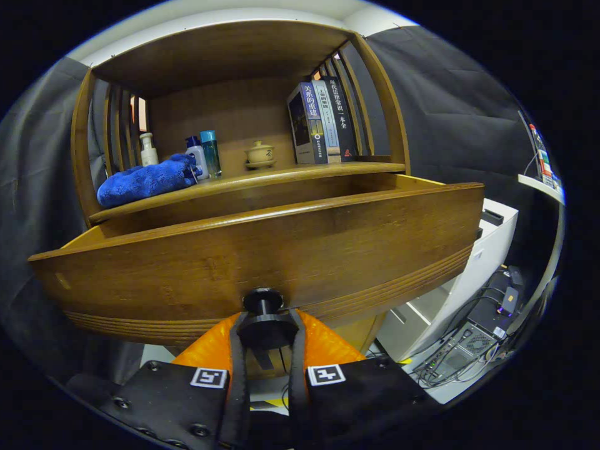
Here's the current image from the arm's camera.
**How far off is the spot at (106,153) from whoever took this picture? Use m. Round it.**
It's 0.26m away.

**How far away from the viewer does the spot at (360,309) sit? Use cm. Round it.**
The depth is 16cm.

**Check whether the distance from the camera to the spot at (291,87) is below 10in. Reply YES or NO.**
NO.

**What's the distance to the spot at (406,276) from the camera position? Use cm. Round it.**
Around 17cm.

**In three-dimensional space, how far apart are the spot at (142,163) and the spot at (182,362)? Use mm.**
Roughly 587mm in a straight line.

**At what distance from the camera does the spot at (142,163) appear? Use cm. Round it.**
Its depth is about 42cm.

